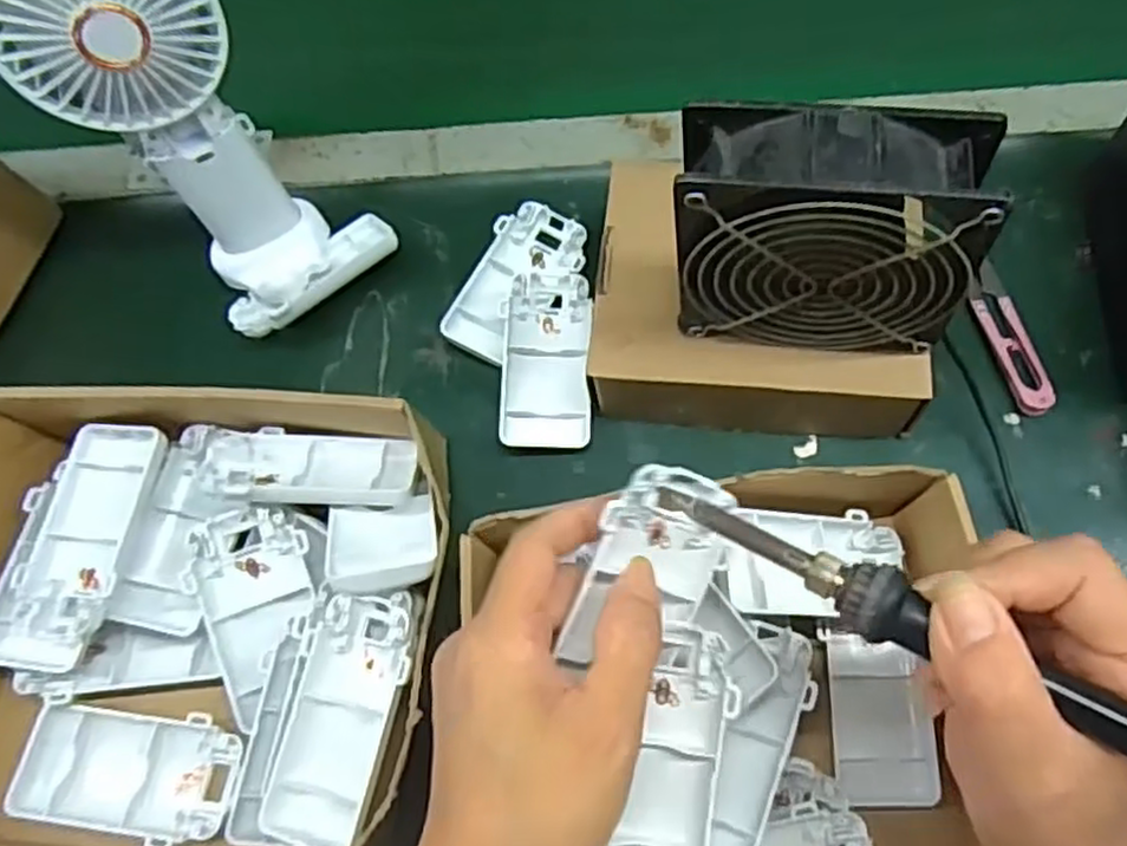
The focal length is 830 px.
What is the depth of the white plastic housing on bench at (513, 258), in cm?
45.9
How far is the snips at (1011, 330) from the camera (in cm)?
45.2
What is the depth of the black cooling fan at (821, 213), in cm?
34.5
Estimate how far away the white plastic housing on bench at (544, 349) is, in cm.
43.8
